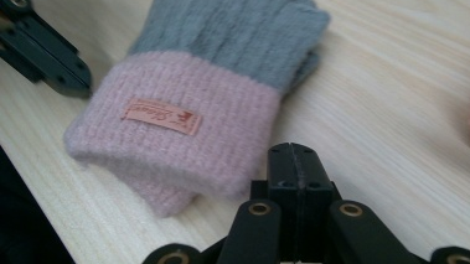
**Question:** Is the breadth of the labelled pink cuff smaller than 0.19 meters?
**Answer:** Yes

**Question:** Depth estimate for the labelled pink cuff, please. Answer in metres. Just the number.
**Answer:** 0.118

